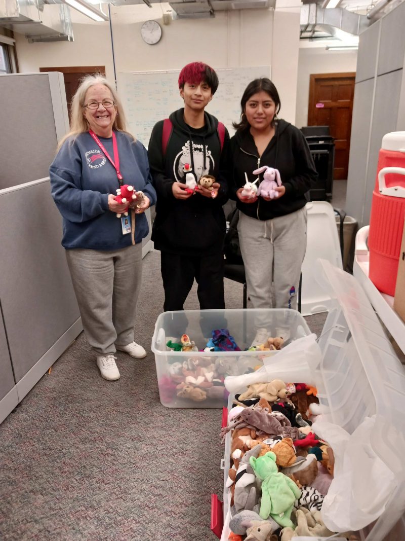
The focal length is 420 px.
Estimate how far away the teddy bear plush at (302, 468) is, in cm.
124.1
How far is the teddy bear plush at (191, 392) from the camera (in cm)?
193.8
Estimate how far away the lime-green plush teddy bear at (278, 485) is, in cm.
114.6
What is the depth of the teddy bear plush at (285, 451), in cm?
126.1
